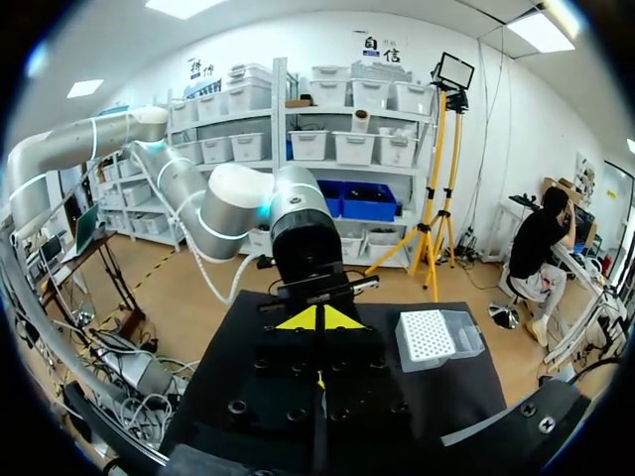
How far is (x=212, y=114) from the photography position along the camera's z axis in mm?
1417

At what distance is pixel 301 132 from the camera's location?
140.1 cm

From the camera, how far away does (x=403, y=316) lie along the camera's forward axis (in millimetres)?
411

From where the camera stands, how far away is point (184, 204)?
1.073 ft

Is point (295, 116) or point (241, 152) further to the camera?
point (295, 116)

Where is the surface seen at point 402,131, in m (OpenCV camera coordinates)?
(0.523, -0.651, 1.177)

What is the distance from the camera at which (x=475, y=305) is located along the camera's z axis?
1393mm

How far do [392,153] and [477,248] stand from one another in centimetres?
182.1

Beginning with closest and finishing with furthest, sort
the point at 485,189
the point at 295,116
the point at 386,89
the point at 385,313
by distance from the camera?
the point at 385,313, the point at 386,89, the point at 295,116, the point at 485,189

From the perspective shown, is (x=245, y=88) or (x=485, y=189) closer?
(x=245, y=88)

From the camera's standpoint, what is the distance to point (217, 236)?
1.012ft

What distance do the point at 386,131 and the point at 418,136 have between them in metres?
0.569

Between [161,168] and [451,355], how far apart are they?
726mm

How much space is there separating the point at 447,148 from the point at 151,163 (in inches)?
88.38

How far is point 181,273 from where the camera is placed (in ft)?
5.696

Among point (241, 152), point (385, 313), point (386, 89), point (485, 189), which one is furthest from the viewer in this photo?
point (485, 189)

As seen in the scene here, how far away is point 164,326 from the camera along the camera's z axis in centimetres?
114.6

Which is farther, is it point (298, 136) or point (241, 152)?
point (241, 152)

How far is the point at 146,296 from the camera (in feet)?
4.527

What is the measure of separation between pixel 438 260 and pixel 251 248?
191.9 cm

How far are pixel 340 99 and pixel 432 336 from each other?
5.086ft

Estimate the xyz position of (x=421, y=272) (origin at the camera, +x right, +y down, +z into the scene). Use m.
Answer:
(0.970, 0.394, 1.853)

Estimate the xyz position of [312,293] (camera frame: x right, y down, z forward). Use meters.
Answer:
(-0.009, 0.060, 0.200)
